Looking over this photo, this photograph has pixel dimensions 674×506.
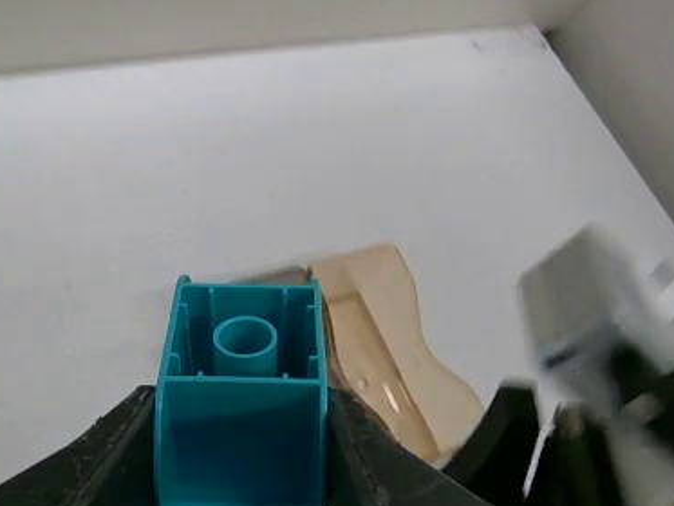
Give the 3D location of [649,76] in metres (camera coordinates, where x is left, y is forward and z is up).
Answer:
(-0.351, 0.855, 0.196)

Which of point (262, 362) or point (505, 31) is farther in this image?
point (505, 31)

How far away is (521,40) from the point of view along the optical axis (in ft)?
2.86

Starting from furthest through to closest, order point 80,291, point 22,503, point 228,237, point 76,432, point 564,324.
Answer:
point 228,237 > point 80,291 > point 76,432 > point 564,324 > point 22,503

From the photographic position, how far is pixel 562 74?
34.14 inches

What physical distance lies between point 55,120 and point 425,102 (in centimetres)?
36.9

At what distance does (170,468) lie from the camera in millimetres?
126

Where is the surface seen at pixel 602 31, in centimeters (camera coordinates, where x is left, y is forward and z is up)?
(-31.1, 89.6, 25.9)

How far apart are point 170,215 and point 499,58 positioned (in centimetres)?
45.8

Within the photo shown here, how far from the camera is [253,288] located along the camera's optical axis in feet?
0.51

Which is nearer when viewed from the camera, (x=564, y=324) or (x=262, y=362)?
(x=262, y=362)

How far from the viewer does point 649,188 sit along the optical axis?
2.865 ft

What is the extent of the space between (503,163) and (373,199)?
169mm

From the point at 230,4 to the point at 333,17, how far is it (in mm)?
120

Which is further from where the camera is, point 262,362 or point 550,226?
point 550,226

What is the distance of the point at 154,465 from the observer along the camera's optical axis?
4.82 inches

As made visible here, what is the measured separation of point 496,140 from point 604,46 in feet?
0.79

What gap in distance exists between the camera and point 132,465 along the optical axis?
106 mm

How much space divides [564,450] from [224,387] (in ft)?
0.38

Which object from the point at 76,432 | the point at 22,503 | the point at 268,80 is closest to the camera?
the point at 22,503

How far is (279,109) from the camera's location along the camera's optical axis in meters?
0.67

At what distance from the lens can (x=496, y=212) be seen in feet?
2.31

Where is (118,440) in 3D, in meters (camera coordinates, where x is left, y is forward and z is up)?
(0.034, 0.106, -0.029)
